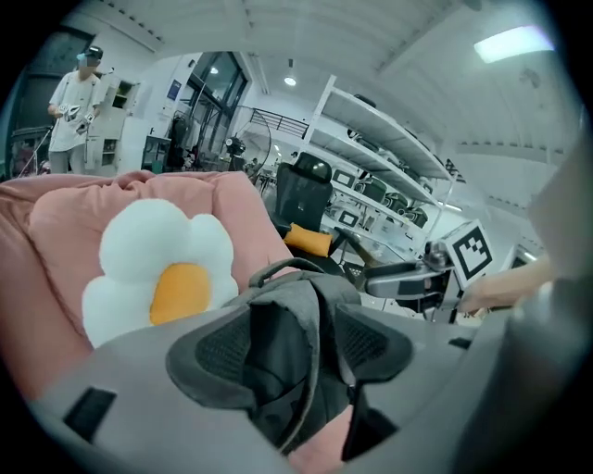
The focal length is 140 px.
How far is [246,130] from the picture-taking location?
19.840 ft

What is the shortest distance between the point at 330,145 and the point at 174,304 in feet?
5.99

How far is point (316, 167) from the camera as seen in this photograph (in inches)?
41.67

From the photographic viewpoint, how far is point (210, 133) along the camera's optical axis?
13.510 ft

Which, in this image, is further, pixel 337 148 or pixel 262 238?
pixel 337 148

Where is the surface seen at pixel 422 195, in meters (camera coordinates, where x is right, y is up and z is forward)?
(1.642, 0.538, 1.423)

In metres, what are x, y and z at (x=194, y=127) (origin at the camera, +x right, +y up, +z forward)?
(-2.732, 2.952, 2.676)

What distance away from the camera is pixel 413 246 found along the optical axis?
5.457 feet

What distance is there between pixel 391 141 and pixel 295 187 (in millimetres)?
1456

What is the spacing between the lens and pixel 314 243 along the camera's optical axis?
1.07 m

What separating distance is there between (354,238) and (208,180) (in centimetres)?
97.4

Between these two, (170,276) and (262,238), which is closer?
(170,276)

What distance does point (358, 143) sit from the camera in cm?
110.7

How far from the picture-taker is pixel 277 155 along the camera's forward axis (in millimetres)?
6568

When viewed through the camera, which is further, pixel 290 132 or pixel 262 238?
pixel 290 132

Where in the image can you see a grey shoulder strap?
(316, 356)

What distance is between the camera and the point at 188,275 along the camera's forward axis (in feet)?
0.70

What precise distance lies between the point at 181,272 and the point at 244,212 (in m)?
0.23
